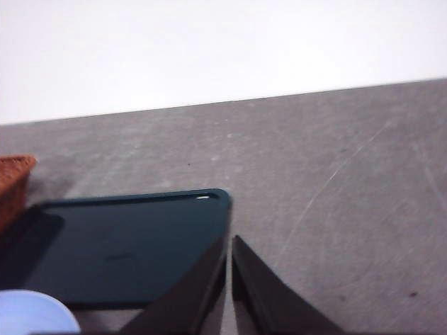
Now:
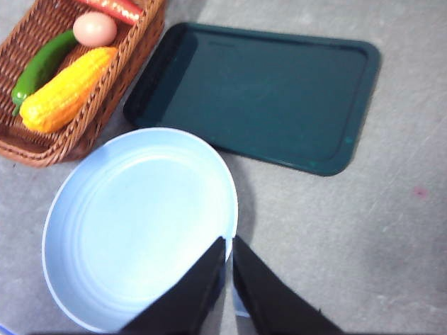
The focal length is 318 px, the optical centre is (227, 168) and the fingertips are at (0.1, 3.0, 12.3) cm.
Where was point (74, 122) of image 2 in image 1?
out of view
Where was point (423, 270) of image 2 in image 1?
out of view
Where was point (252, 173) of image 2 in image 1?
[112, 324]
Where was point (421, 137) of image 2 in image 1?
[279, 247]
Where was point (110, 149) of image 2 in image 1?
out of view
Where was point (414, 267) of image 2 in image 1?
out of view
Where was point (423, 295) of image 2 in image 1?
out of view
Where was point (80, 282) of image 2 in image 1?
out of view
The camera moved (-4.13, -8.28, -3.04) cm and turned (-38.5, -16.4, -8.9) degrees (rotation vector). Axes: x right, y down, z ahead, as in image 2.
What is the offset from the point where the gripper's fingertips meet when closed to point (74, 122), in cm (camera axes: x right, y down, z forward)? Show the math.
Same point in image 1: out of view, so can't triangulate
Depth by eye ≈ 32.5 cm
Right of the camera ≈ -15.5 cm
Down from the camera ≈ -4.6 cm
Offset = (right, down, depth) - fingertips = (-15.5, -4.6, 32.5) - (0.1, 3.0, 12.3) = (-15.6, -7.6, 20.2) cm
Between the fingers? no
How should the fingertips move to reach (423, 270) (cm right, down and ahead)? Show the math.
Same point in image 1: out of view, so can't triangulate
Depth by eye ≈ 25.5 cm
Right of the camera = (x - centre x) · depth / focal length = (423 - 227) · 25.5 / 318 = 15.7 cm
Down from the camera = (y - centre y) · depth / focal length = (270 - 168) · 25.5 / 318 = 8.2 cm
Offset = (right, down, depth) - fingertips = (15.7, 8.2, 25.5) - (0.1, 3.0, 12.3) = (15.6, 5.2, 13.2) cm
Between the fingers? no
